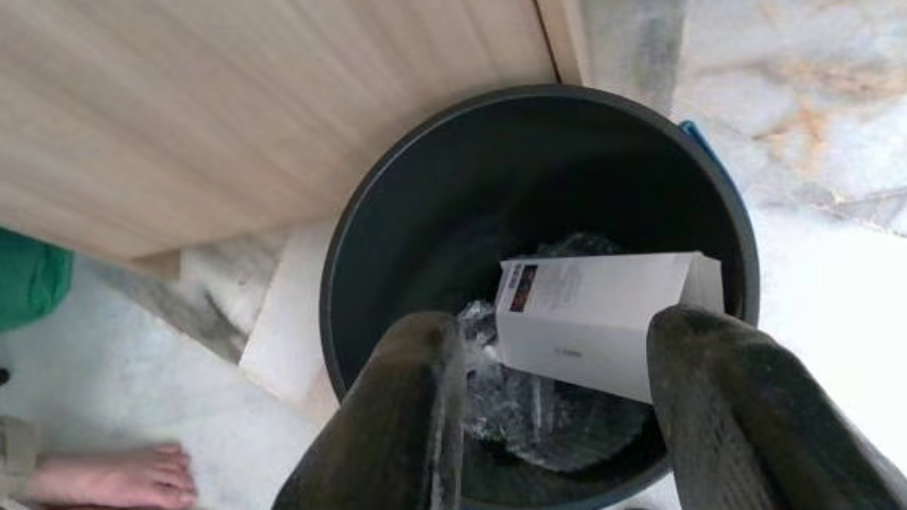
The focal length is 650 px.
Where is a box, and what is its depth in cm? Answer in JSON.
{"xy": [573, 315], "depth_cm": 55.4}
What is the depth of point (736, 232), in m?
0.394
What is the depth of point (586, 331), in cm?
54.3
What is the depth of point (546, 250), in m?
0.625
